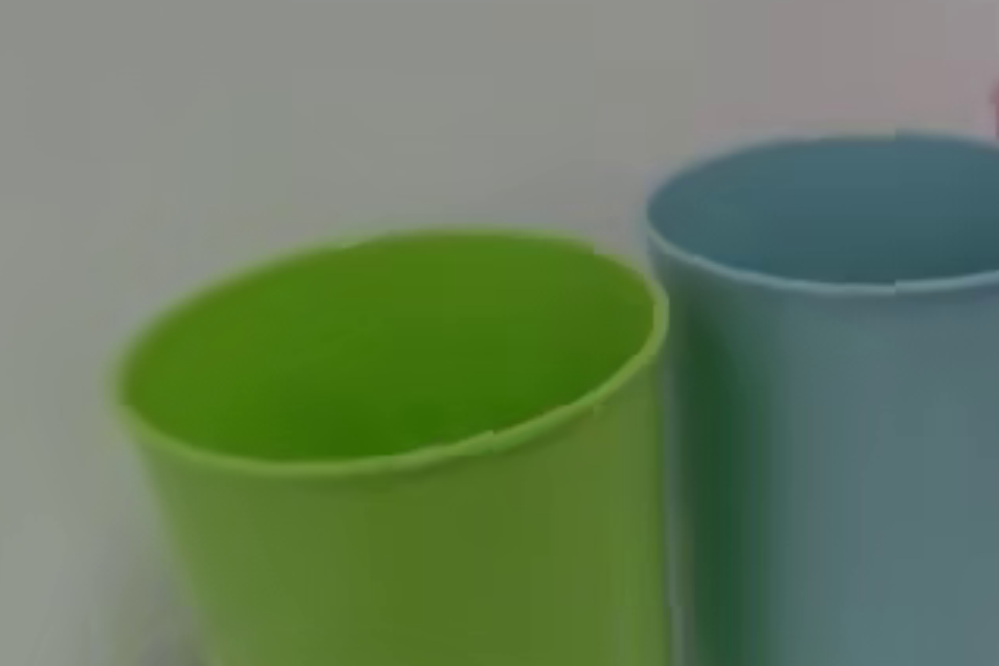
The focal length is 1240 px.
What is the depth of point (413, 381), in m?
0.46
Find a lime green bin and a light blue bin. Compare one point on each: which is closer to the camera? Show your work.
Lime green bin: at (422, 554), depth: about 32.0 cm
Light blue bin: at (871, 400), depth: about 39.7 cm
Compare the depths: 32.0 < 39.7
Closer: lime green bin
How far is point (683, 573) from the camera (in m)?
0.49
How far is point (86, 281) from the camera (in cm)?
47.4
